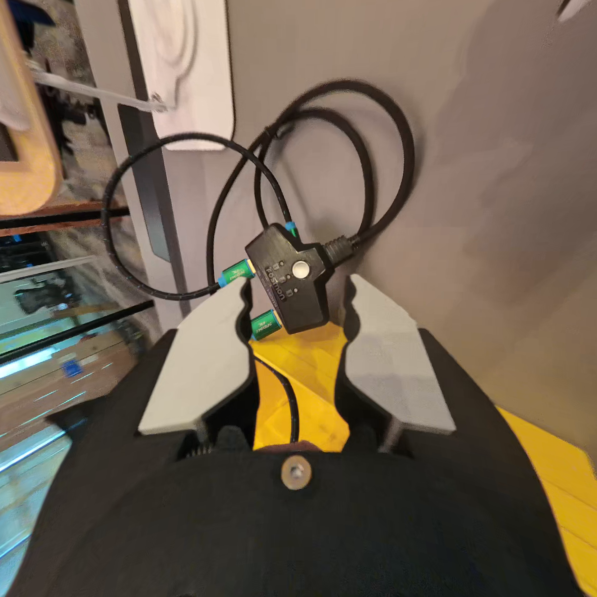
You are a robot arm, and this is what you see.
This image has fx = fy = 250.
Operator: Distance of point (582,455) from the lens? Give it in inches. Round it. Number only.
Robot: 7
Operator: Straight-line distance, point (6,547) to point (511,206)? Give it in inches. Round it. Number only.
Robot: 264
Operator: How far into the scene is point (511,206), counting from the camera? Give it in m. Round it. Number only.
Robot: 0.16
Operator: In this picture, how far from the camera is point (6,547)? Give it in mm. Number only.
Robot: 3640
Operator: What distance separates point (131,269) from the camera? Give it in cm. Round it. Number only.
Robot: 275
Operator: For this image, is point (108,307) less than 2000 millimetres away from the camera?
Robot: Nope
